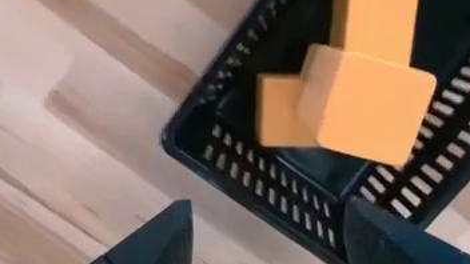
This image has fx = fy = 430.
the black bin near <453, 107> side-to-side offset: Right: 0.093m.
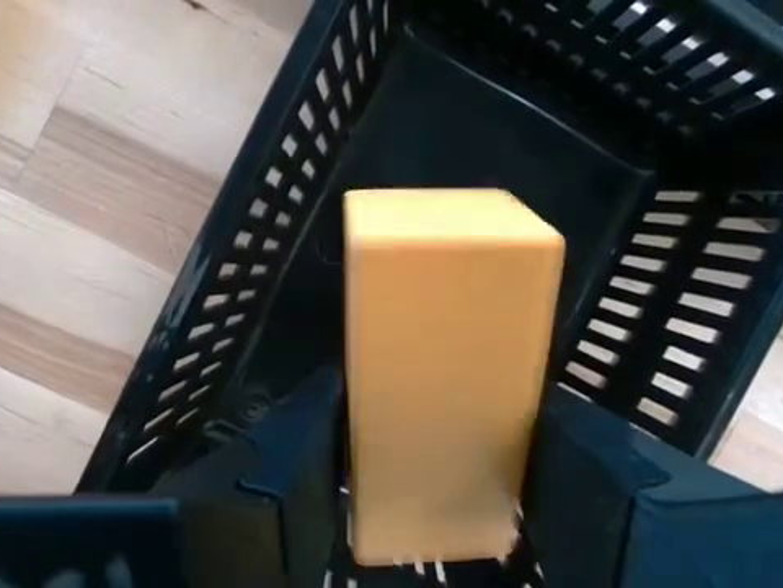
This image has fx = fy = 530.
the black bin near <694, 180> side-to-side offset: Right: 0.073m.
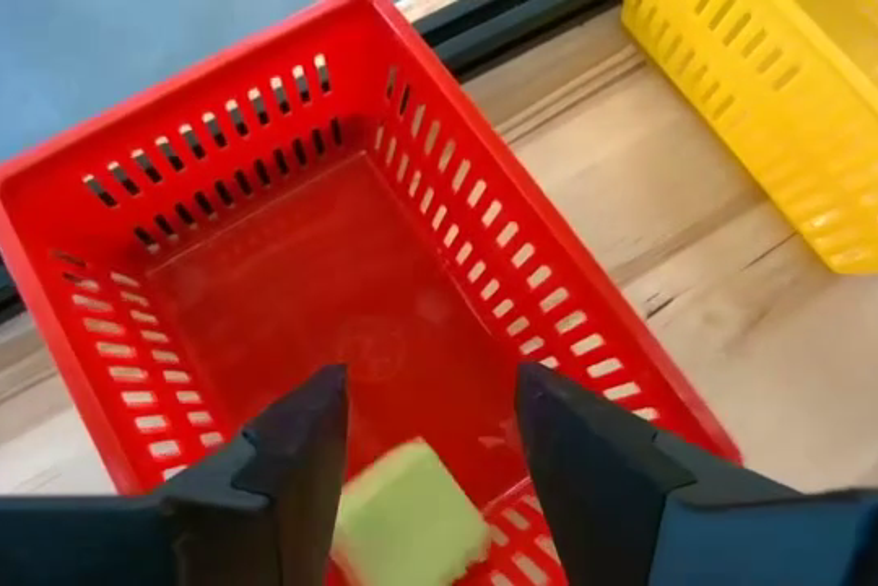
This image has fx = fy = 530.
the red bin near <192, 113> side-to-side offset: Left: 0.063m.
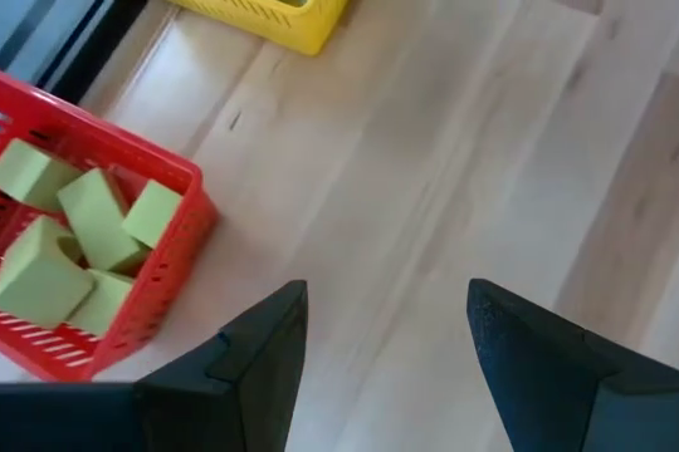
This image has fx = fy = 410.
the red bin near <159, 258> side-to-side offset: Left: 0.101m.
